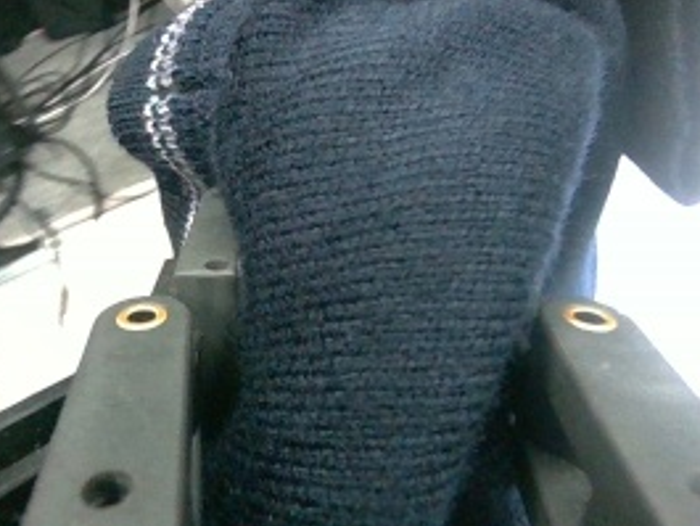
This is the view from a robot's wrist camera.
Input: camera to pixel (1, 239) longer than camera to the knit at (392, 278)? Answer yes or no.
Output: Yes
